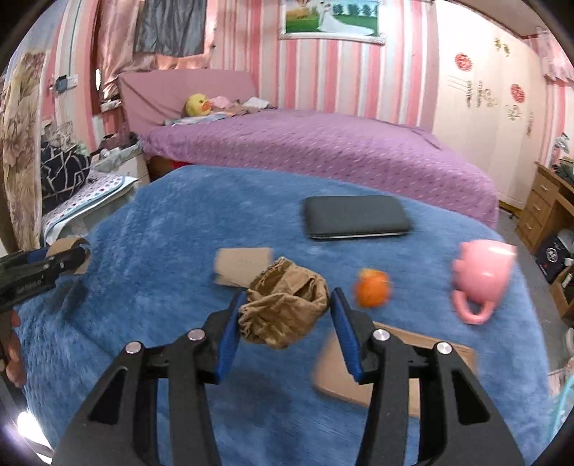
From the camera's viewpoint, the closer of pixel <327, 78> and pixel <127, 209> is pixel <127, 209>.
Taking depth into account, pixel <150, 86> and pixel <327, 78> are two hundred five centimetres apart.
Of pixel <245, 59> and pixel <112, 245>, the shallower in depth is pixel <112, 245>.
The z-distance from the camera to pixel <150, 86> is one hundred seventeen centimetres.
Pixel <127, 209> and pixel <112, 245> sit about ten centimetres from each other.
